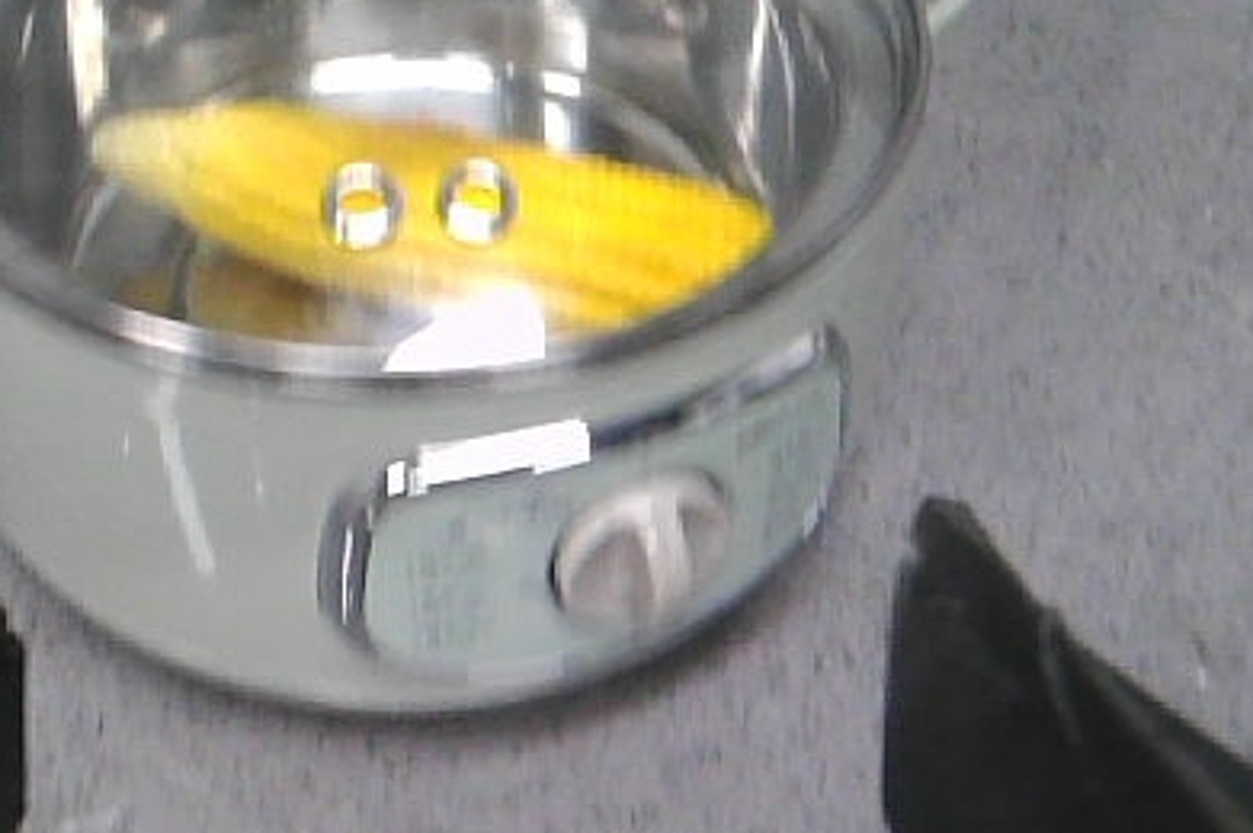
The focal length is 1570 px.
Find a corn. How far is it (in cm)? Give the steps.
Pixel: (424, 216)
Edges: (413, 301), (441, 128)
Span in the image = sqrt((441 - 413)**2 + (301 - 128)**2) = 175 px
Physical span ~ 4.5 cm
Depth = focal length * physical span / span in the image = 1570 * 4.5 / 175 = 40.4 cm
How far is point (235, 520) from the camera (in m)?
0.310
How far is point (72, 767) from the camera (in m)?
0.375
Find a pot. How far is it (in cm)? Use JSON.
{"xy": [334, 498], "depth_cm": 29.9}
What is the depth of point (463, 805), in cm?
37.0
